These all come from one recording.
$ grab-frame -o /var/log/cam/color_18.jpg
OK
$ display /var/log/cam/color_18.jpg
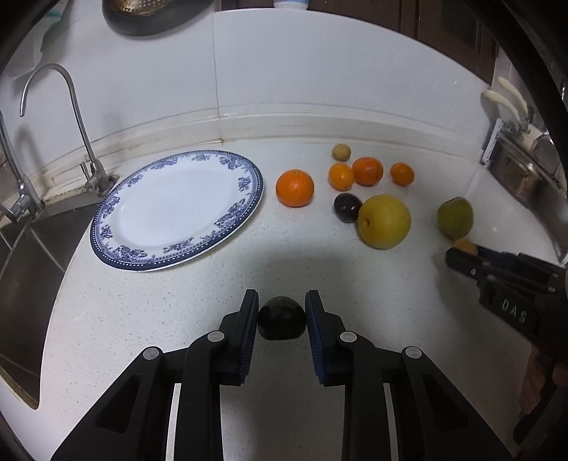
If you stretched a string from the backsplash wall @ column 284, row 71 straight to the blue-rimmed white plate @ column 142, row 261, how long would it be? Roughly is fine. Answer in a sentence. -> The vector from the backsplash wall @ column 284, row 71 to the blue-rimmed white plate @ column 142, row 261 has a length of 34 cm.
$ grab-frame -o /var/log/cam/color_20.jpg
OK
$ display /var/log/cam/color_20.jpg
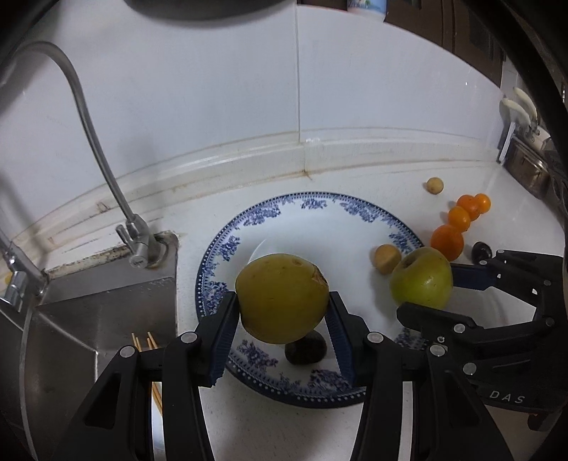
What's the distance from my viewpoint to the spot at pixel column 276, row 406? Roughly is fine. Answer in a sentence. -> From the viewpoint of this photo, the spot at pixel column 276, row 406 is 12 cm away.
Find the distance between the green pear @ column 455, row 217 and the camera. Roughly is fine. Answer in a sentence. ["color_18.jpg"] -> The scene depth at the green pear @ column 455, row 217 is 18 cm.
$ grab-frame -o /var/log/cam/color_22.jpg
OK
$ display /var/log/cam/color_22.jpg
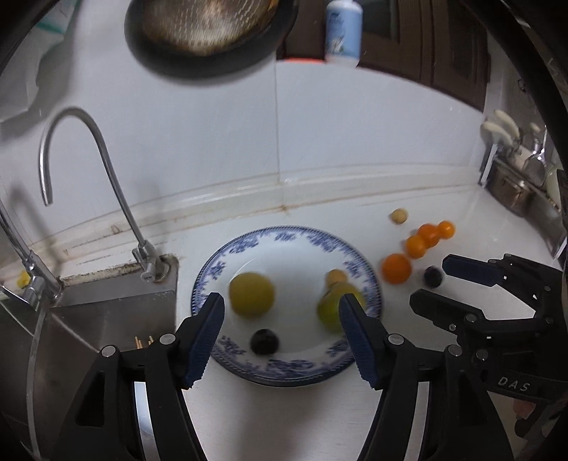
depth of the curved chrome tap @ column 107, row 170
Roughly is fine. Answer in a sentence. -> The picture puts the curved chrome tap @ column 107, row 170 at a depth of 17 cm.
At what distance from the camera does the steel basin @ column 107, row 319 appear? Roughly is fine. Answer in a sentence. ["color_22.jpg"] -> From the lens, the steel basin @ column 107, row 319 is about 23 cm away.
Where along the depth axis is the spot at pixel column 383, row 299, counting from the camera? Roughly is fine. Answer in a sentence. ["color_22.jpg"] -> Measured from the camera, the spot at pixel column 383, row 299 is 24 cm away.
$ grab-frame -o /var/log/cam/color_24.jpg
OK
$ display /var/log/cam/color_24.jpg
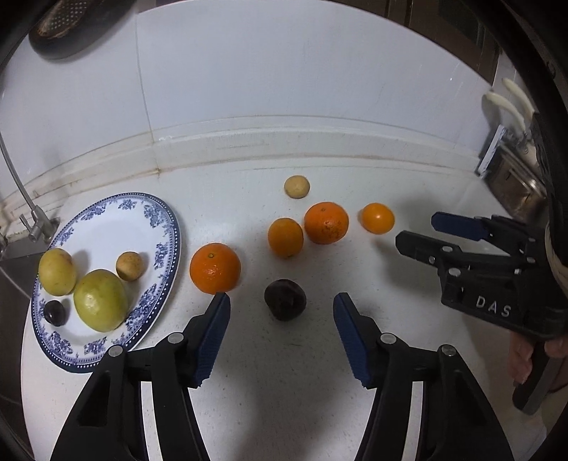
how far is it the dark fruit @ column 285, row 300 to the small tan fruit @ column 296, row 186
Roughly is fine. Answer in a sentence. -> Measured in 3D, the distance from the dark fruit @ column 285, row 300 to the small tan fruit @ column 296, row 186 is 13 cm.
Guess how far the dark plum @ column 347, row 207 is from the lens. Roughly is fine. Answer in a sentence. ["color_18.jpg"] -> From the lens, the dark plum @ column 347, row 207 is about 20 cm away.
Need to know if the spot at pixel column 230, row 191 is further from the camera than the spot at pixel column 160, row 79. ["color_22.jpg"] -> yes
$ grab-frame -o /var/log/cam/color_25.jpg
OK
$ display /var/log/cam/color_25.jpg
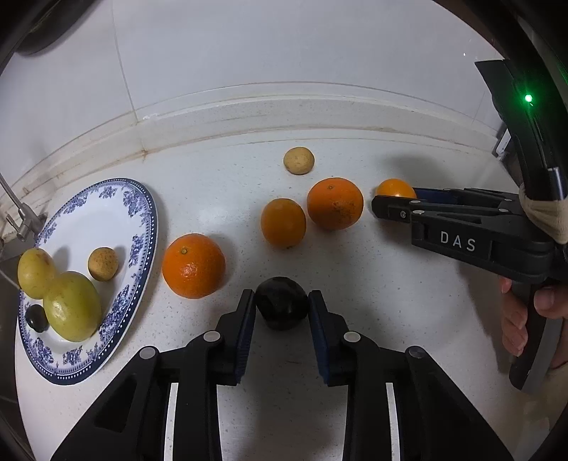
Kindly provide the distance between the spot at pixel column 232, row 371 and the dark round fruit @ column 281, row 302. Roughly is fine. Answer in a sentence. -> Going straight from the spot at pixel column 232, row 371 to the dark round fruit @ column 281, row 302 covers 5 cm.
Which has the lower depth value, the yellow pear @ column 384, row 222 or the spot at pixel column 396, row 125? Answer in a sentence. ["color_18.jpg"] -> Of the yellow pear @ column 384, row 222 and the spot at pixel column 396, row 125, the camera is closer to the yellow pear @ column 384, row 222.
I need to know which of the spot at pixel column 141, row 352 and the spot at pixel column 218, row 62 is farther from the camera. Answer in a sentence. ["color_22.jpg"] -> Of the spot at pixel column 141, row 352 and the spot at pixel column 218, row 62, the one with the larger depth is the spot at pixel column 218, row 62.
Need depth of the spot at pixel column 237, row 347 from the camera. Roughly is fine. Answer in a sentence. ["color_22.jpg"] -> The z-distance from the camera to the spot at pixel column 237, row 347 is 19 cm.
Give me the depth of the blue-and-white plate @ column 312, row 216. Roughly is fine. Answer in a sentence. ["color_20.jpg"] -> The blue-and-white plate @ column 312, row 216 appears at a camera distance of 23 cm.
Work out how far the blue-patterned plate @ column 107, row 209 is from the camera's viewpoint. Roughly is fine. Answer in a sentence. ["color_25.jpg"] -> The depth of the blue-patterned plate @ column 107, row 209 is 17 cm.
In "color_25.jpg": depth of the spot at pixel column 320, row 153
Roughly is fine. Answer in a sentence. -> The camera is separated from the spot at pixel column 320, row 153 by 22 cm.
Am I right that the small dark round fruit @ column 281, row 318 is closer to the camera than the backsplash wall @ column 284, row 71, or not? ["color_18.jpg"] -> yes
